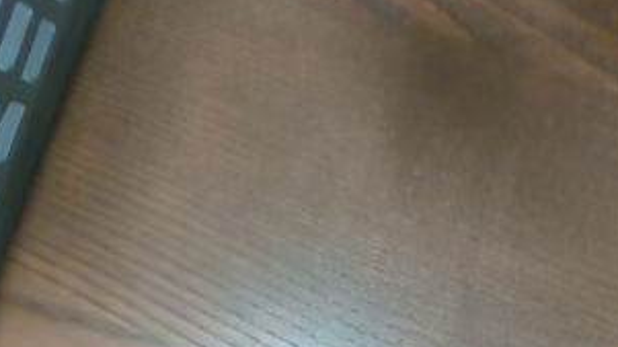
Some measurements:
Question: What depth would a depth sensor at the camera report for the point at column 311, row 270 (inches)?
Answer: It's roughly 12.0 inches from the lens.

Question: The point at column 475, row 128 from the point at column 311, row 270, distance (inches)?
Answer: Straight line: 3.9 inches.

Question: What's the z-distance of the point at column 325, row 5 from the camera (inches)?
Answer: Maybe 12.5 inches.

Question: Please tell me the depth of the point at column 183, row 17 as seen from the camera. Answer in inches.
Answer: 12.9 inches.

Question: Compute the depth of the point at column 426, row 40 in camera coordinates. Answer in inches.
Answer: Looks like 12.1 inches.

